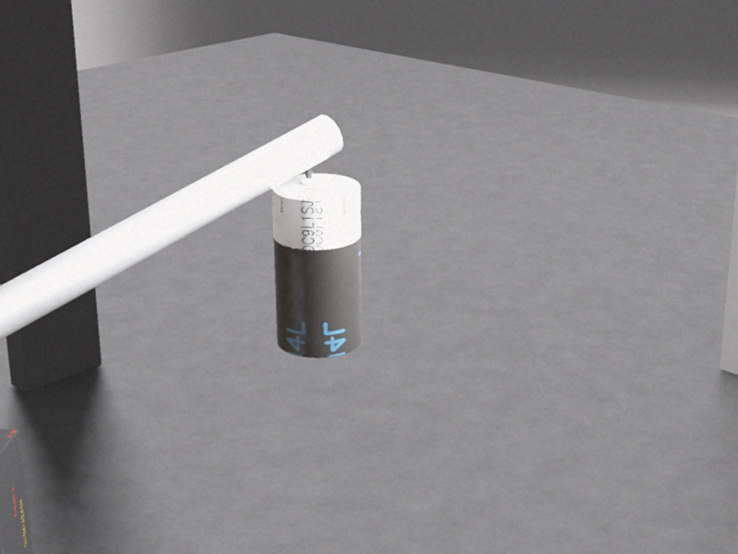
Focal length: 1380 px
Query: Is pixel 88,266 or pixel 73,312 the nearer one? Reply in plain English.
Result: Looks like pixel 88,266.
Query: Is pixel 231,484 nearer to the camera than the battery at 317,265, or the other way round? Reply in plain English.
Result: I'd say the battery at 317,265.
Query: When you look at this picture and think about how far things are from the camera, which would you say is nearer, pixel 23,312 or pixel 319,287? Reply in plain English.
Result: It looks like pixel 23,312 is nearer.
